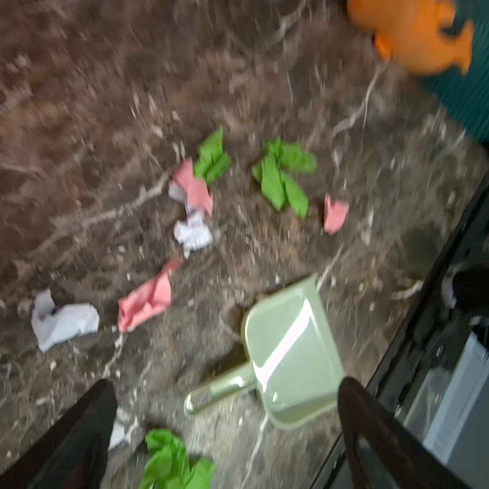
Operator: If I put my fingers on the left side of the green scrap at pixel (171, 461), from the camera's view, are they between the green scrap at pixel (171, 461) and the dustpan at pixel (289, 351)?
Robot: no
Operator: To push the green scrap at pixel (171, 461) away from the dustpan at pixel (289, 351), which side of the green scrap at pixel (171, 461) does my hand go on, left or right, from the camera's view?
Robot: right
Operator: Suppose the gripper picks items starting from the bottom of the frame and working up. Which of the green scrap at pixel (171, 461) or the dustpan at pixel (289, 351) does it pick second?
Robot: the dustpan
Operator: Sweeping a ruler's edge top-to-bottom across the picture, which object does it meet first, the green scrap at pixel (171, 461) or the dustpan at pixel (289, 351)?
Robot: the dustpan
